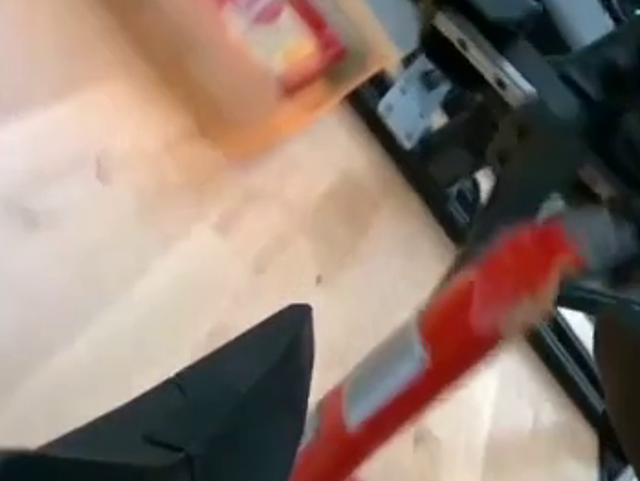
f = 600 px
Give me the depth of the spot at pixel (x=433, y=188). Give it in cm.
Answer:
55.5 centimeters.
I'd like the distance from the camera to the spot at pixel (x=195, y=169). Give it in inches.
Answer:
14.5 inches.
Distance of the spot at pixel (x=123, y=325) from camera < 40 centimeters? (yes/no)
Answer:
Yes.
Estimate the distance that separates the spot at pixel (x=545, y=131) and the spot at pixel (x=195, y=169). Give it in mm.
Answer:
238 millimeters.
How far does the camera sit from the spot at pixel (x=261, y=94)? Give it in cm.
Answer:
35.8 centimeters.
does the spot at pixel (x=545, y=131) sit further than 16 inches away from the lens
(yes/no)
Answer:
No.
